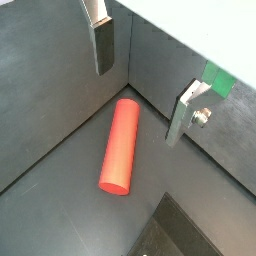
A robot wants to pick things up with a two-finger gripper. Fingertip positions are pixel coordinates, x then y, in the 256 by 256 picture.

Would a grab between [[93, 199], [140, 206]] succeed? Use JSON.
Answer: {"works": false, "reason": "slips"}

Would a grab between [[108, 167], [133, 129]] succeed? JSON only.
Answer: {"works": false, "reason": "too_narrow"}

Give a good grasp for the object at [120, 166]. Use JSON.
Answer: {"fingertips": [[104, 142], [140, 149]]}

